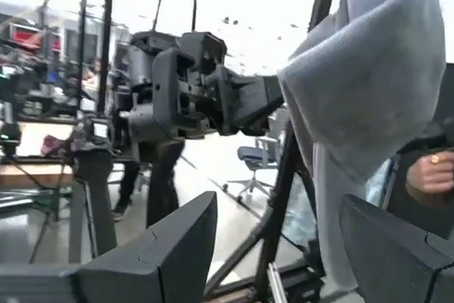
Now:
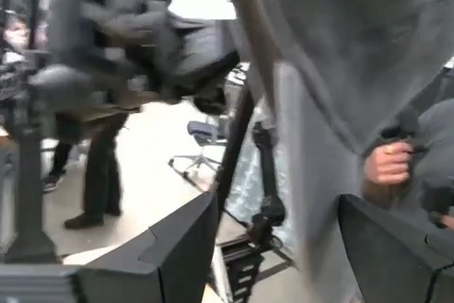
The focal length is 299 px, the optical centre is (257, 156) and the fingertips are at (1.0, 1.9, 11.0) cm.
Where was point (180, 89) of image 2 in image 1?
[236, 128]
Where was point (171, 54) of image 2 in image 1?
[229, 101]
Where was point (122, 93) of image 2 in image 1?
[192, 131]
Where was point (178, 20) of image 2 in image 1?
[234, 77]
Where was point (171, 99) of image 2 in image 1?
[229, 132]
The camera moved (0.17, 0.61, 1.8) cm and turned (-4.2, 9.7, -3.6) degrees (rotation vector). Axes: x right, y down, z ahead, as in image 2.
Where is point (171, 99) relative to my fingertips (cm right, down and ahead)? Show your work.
Same point in image 1: (229, 132)
Lens distortion: small
Corrected for the turn = (229, 132) rotated by (4.2, -9.7, 3.6) degrees = (178, 105)
Disparity in x = 178 − 171 = 7 px, too small to triangulate
Depth by eye ≈ 25.1 cm
Right of the camera = (x − centre x) × depth / focal length = (171 − 257) × 25.1 / 299 = -7.2 cm
Down from the camera = (y − centre y) × depth / focal length = (99 − 156) × 25.1 / 299 = -4.8 cm
Offset = (right, down, depth) − fingertips = (-7.2, -4.8, 25.1) − (1.0, 1.9, 11.0) = (-8.2, -6.7, 14.1) cm
If I closed now, would that point be between the fingertips? no
